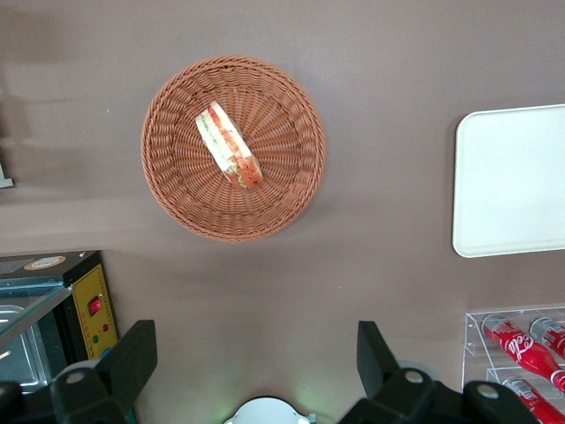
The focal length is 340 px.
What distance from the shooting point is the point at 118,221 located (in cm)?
63.0

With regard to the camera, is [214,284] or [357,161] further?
[214,284]

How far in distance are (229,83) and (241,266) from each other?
327 millimetres

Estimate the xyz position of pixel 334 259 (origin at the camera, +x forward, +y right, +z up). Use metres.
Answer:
(0.653, 0.094, -0.081)

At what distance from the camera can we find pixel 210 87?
1.824 feet

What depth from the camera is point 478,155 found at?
23.76 inches

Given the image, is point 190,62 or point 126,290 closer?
point 190,62

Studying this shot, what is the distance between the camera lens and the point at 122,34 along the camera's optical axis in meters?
0.552

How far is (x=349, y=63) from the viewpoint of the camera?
1.860 feet

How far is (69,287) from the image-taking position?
0.534m

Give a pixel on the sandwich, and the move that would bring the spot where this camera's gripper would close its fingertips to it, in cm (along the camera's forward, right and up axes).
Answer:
[228, 146], offset (32.7, -6.9, 15.3)

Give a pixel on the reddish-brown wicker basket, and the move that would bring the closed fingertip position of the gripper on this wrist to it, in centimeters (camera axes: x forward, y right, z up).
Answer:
(177,177), offset (43.1, -17.5, 12.1)

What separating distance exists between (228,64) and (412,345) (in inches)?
25.00

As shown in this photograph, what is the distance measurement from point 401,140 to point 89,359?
2.148 feet

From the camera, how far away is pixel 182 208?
582 millimetres

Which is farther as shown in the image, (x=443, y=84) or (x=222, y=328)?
(x=222, y=328)

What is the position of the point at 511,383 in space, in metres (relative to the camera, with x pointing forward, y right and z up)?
(0.685, 0.456, -0.336)

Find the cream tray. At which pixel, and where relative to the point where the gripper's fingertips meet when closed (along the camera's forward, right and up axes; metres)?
(512, 185), offset (0.454, 0.425, 0.108)

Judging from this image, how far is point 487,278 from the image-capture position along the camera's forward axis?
666mm

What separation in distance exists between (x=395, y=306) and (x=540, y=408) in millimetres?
302

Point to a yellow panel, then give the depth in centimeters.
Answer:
[89,305], 58.7 centimeters
